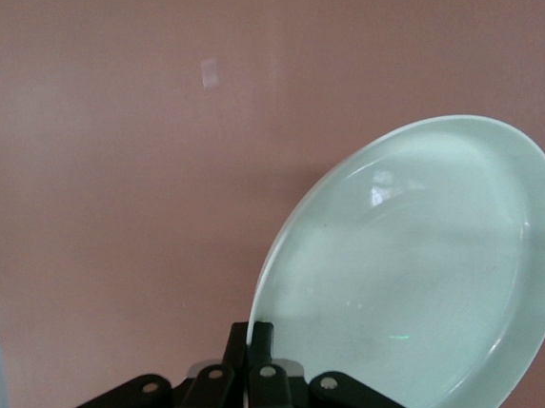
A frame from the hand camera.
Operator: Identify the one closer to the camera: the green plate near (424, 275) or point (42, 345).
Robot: Should be the green plate near (424, 275).
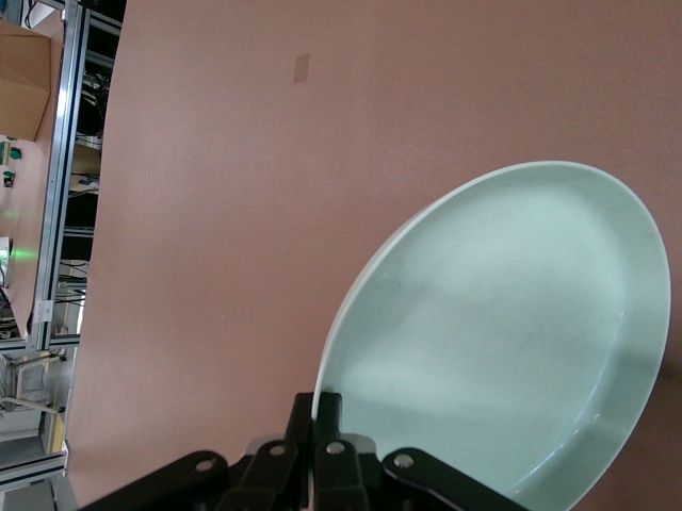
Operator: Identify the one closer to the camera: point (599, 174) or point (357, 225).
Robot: Should be point (599, 174).
